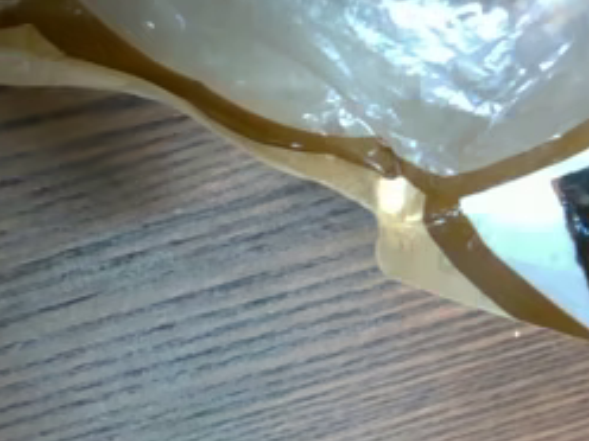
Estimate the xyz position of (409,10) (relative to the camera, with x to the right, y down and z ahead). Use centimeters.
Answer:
(1.3, -2.3, 9.1)

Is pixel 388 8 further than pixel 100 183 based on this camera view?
No

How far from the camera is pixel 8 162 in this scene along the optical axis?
108mm

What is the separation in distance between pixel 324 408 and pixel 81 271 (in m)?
0.055

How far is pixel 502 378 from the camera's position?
153 mm

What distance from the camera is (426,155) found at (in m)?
0.094

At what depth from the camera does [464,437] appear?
0.520 feet

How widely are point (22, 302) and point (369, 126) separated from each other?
6.2 cm

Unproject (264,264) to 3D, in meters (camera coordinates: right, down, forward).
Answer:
(-0.005, 0.007, 0.127)

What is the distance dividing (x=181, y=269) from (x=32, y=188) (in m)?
0.027

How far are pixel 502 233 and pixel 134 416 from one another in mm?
73

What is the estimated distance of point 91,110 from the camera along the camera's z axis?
0.108m

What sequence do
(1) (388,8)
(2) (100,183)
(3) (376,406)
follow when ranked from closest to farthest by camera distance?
1. (1) (388,8)
2. (2) (100,183)
3. (3) (376,406)

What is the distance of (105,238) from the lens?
117mm

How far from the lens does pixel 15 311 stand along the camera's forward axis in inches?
4.66

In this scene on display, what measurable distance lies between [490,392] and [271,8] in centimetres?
9.5

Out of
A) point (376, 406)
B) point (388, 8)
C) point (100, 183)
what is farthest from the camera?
point (376, 406)

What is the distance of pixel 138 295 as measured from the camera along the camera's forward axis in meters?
0.123

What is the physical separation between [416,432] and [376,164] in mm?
80

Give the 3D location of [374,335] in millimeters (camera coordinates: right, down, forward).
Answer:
(14, 21, 140)

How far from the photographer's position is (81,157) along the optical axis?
11.0cm

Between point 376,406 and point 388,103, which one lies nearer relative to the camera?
point 388,103
